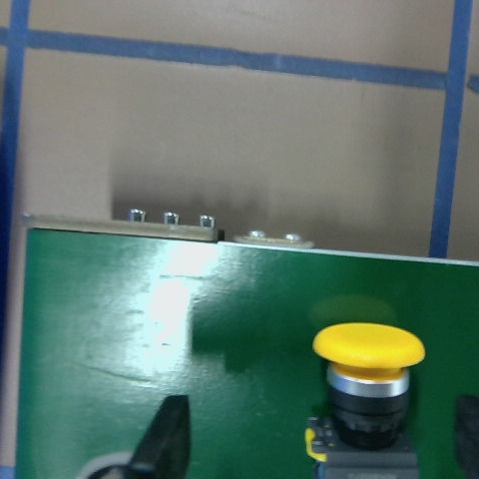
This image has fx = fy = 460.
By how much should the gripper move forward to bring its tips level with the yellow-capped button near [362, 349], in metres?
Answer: about 0.017 m
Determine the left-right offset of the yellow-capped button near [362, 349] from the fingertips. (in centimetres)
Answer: right by 1.5 cm
